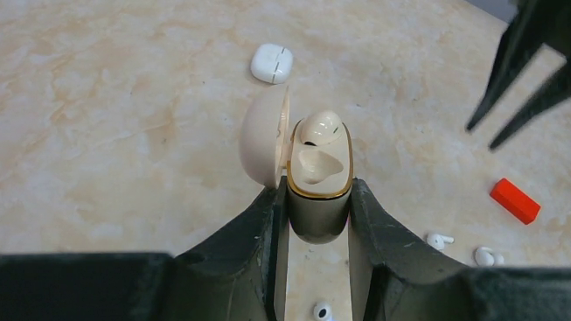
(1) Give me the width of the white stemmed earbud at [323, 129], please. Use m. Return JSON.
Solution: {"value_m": 0.015}
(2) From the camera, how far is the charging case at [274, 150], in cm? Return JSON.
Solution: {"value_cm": 11.5}
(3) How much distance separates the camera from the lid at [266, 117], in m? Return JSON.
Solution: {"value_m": 0.120}
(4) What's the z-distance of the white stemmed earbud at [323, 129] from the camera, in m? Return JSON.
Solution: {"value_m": 0.129}
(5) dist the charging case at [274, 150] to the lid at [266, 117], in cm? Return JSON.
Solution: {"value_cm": 1.2}
